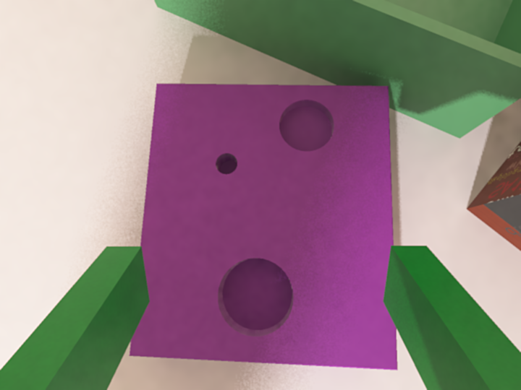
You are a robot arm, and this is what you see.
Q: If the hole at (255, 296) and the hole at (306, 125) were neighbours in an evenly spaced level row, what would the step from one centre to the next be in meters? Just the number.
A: 0.067
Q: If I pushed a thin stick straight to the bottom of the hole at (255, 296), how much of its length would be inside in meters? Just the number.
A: 0.012
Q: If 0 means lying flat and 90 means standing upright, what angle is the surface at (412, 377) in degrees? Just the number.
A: 0
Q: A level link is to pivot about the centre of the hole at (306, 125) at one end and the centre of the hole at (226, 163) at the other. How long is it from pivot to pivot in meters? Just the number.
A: 0.034
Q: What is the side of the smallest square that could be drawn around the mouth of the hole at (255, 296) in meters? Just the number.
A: 0.027
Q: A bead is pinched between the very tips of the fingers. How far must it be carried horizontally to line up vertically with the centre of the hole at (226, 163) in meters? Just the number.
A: 0.043
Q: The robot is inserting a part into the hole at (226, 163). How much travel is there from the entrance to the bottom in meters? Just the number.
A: 0.010
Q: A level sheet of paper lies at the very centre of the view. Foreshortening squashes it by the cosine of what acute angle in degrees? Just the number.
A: 11
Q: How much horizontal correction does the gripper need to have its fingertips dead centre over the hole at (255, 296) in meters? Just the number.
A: 0.010
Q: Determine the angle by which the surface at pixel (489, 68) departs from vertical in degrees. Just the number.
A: 0
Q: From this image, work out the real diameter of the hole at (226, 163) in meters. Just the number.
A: 0.008
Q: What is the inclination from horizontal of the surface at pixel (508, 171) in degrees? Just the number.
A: 90
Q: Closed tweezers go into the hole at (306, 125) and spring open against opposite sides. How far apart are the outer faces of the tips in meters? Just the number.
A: 0.021
